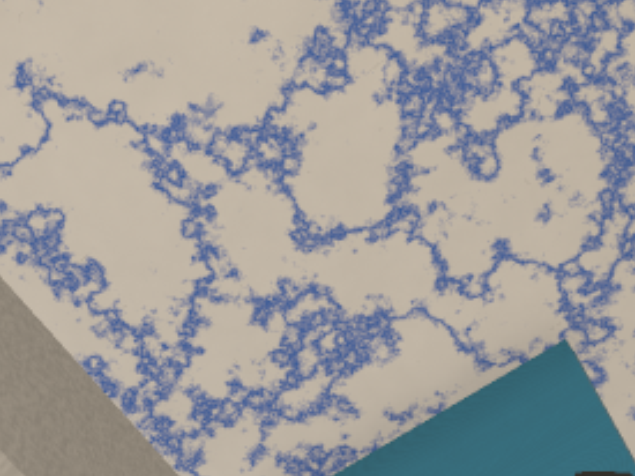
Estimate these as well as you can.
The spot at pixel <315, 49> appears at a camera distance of 33.6 inches.
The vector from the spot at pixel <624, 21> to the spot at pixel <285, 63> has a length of 10.1 inches.
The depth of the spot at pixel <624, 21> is 34.1 inches.
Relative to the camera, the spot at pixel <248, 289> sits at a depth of 37.0 inches.
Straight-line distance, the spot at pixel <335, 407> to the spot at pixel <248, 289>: 5.4 inches.
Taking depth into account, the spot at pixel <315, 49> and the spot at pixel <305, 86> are 1.2 inches apart.
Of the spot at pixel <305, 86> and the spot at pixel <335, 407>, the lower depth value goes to the spot at pixel <305, 86>.
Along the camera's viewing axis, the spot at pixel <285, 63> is 33.7 inches out.
